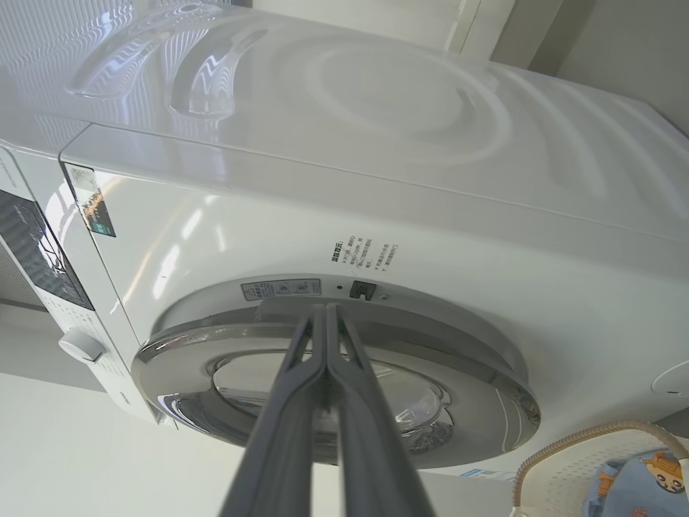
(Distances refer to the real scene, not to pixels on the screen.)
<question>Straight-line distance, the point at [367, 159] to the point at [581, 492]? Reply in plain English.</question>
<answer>The real-world distance between the point at [367, 159] and the point at [581, 492] is approximately 579 mm.</answer>
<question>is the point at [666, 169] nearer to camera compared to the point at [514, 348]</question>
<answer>no</answer>
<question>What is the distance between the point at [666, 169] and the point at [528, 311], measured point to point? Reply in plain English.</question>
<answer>The point at [666, 169] and the point at [528, 311] sit about 296 mm from each other.</answer>
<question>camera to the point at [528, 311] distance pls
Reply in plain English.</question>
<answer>The depth of the point at [528, 311] is 298 mm.</answer>
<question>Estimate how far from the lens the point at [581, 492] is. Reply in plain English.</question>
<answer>The distance from the camera to the point at [581, 492] comes out to 528 mm.</answer>
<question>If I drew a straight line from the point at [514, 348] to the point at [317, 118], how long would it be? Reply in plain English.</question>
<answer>The Euclidean distance from the point at [514, 348] to the point at [317, 118] measures 272 mm.</answer>
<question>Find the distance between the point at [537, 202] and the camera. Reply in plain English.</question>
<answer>In this image, the depth of the point at [537, 202] is roughly 309 mm.</answer>
